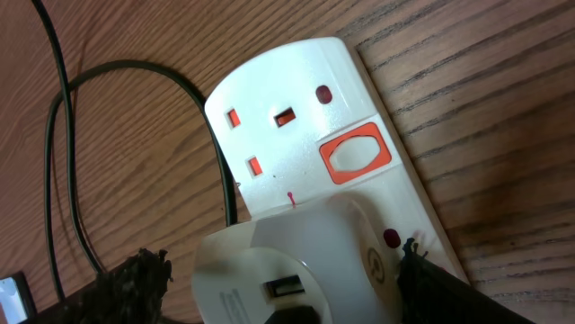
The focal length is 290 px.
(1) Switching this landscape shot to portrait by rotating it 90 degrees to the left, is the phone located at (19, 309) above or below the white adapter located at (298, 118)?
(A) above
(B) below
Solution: B
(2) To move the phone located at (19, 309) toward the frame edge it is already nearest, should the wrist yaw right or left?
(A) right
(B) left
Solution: A
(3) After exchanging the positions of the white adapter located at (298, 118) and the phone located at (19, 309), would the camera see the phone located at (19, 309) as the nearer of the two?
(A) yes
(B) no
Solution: A
